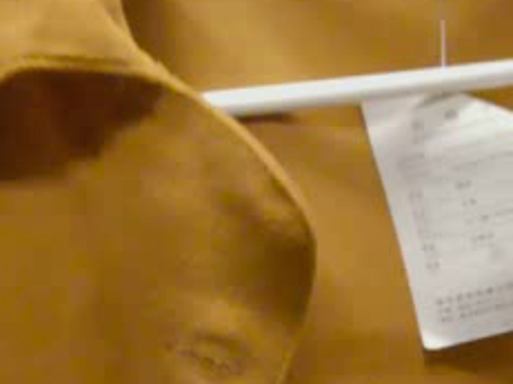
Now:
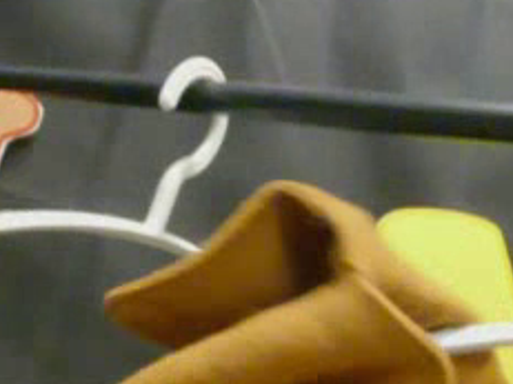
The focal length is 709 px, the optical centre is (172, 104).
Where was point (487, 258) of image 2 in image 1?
out of view
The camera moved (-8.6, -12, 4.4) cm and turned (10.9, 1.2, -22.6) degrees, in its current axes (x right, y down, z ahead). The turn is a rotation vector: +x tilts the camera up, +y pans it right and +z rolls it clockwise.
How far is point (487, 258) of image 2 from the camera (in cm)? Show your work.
In image 1: out of view, so can't triangulate
Estimated depth ~ 54.5 cm
